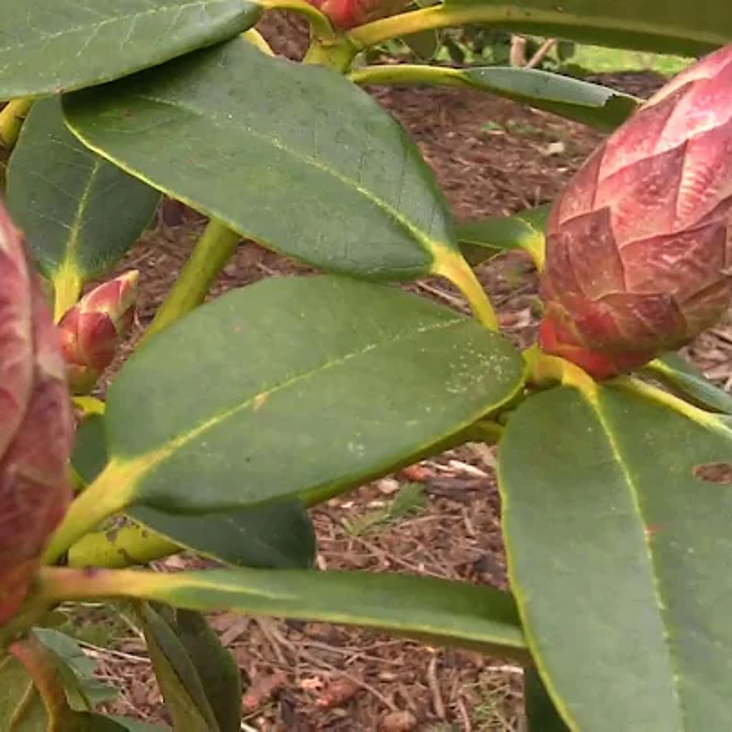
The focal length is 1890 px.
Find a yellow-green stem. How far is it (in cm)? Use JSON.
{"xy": [196, 276], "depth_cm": 33.8}
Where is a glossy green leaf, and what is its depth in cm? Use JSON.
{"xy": [345, 602], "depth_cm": 23.0}
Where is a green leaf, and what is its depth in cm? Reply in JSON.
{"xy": [305, 379], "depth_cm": 25.2}
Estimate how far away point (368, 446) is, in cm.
24.2
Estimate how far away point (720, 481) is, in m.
0.255
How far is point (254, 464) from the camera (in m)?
0.241
